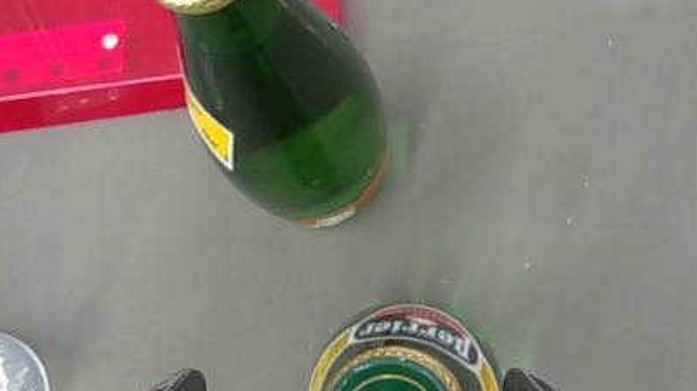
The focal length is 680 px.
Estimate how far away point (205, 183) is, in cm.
32.7
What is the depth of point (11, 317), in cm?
32.7
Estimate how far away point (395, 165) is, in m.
0.320
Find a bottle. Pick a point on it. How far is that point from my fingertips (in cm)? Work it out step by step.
Where the fingertips would meet: pixel (352, 383), depth ~ 14.9 cm
Bottle: pixel (284, 98), depth ~ 19.8 cm
Forward = object depth - fingertip depth = 19.8 - 14.9 = 4.9 cm
Right of the fingertips ~ -2.1 cm
Down from the fingertips ~ -7.6 cm
Distance = sqrt(forward**2 + right**2 + down**2) = sqrt(4.9**2 + (-2.1)**2 + (-7.6)**2) = 9.3 cm
